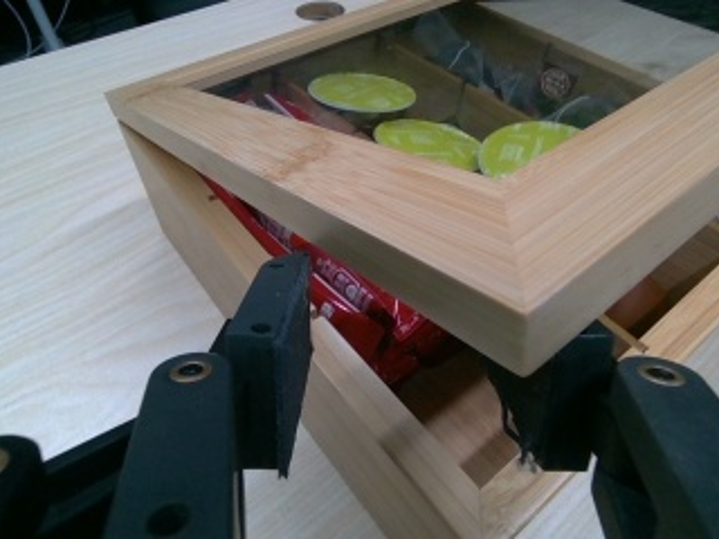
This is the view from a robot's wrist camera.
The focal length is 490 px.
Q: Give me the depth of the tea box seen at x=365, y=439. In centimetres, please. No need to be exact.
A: roughly 14 centimetres
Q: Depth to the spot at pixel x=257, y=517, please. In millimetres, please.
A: roughly 181 millimetres
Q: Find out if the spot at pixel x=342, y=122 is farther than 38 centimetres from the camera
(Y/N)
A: N
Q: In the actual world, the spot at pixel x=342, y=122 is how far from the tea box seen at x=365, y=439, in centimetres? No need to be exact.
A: roughly 14 centimetres
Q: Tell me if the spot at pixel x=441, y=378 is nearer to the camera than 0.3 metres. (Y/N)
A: Y
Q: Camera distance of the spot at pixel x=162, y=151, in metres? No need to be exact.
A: roughly 0.21 metres
